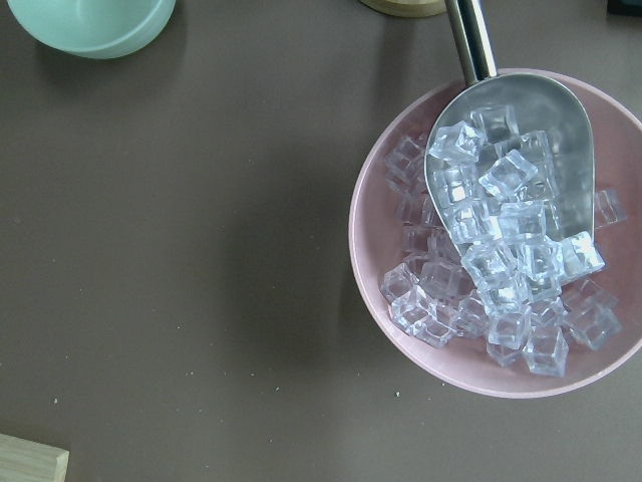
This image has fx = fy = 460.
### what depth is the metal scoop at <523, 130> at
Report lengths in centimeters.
Roughly 28.5 centimeters.

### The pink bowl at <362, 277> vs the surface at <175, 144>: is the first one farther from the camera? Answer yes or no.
No

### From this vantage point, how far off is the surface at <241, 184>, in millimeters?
Depth: 391 millimeters.

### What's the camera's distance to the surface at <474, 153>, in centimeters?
About 28.6 centimeters from the camera.

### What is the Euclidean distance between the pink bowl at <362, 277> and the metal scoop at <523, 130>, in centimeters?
I'd say 13.4 centimeters.

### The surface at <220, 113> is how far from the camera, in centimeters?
Somewhere near 39.4 centimeters.

